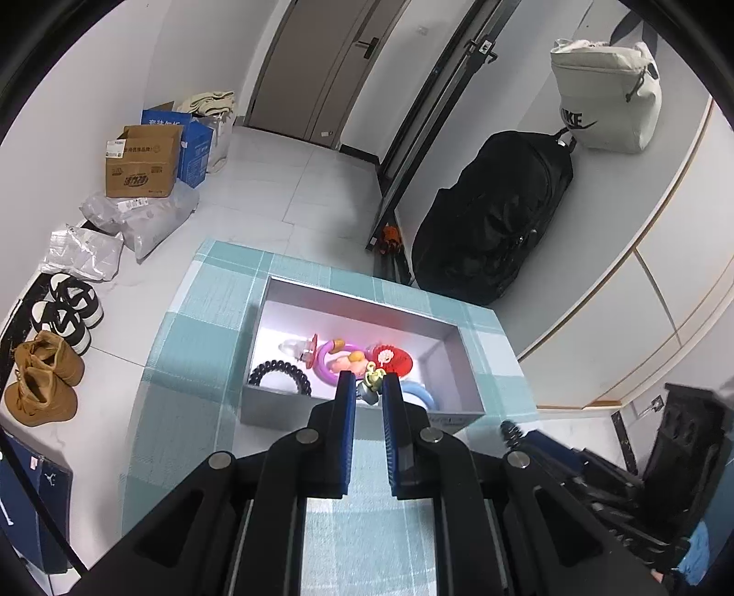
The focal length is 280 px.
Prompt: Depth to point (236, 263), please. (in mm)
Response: about 285 millimeters

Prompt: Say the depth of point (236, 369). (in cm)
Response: about 20.9 centimeters

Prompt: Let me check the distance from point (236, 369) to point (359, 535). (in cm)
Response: about 16.1 centimeters

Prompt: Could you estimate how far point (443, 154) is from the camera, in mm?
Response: about 1054 millimeters

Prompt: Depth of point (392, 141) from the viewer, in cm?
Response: about 208.4 centimeters

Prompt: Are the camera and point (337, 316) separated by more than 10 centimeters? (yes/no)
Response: yes

